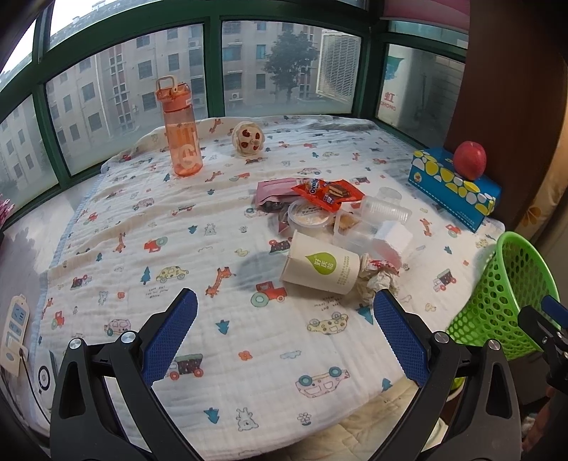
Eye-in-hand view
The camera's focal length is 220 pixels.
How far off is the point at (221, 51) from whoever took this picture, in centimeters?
47.8
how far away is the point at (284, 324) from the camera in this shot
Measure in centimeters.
23.7
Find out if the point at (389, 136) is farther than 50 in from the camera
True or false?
False
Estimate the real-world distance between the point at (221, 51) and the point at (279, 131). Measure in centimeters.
34.1
